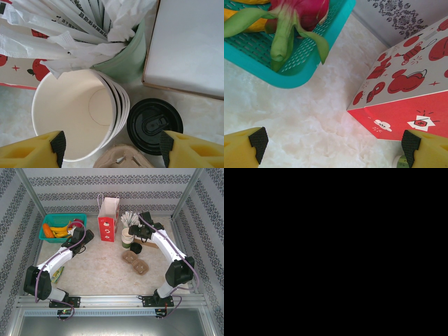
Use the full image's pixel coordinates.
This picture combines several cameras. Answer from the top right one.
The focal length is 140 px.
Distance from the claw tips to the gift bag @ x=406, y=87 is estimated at 0.152 m.
